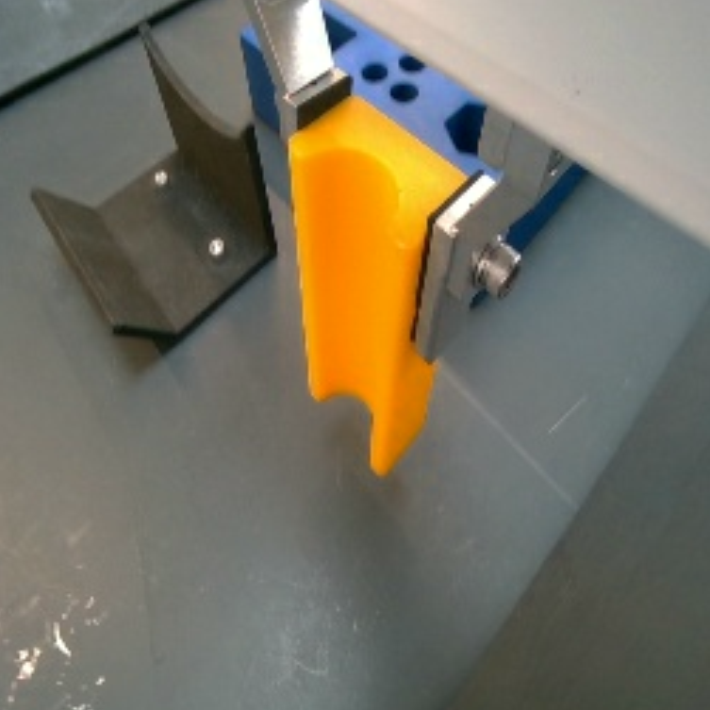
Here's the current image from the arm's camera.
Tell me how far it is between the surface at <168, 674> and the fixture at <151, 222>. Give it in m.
Roughly 0.217 metres
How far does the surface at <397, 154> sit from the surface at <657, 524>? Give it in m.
Roughly 0.152 metres
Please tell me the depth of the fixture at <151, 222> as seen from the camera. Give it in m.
Roughly 0.304 metres
